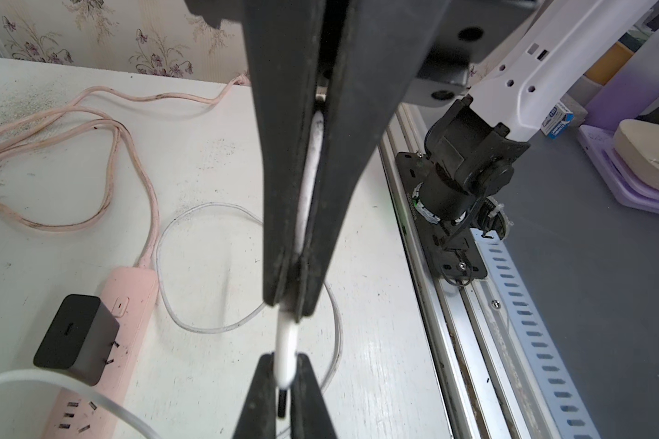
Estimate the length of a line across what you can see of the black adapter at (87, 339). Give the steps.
True size ~ 5.0 cm
Edge pixels: (50, 325), (111, 349)
Size in the image = sqrt((111 - 50)**2 + (349 - 325)**2) = 66 px
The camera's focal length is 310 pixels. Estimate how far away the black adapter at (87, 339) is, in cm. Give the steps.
Depth = focal length * true size / size in the image = 310 * 5.0 / 66 = 23.5 cm
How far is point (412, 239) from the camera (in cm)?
40.6
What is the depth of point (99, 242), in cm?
35.1
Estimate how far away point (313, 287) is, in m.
0.079
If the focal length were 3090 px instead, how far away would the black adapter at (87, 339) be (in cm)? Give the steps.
Depth = focal length * true size / size in the image = 3090 * 5.0 / 66 = 234.1 cm
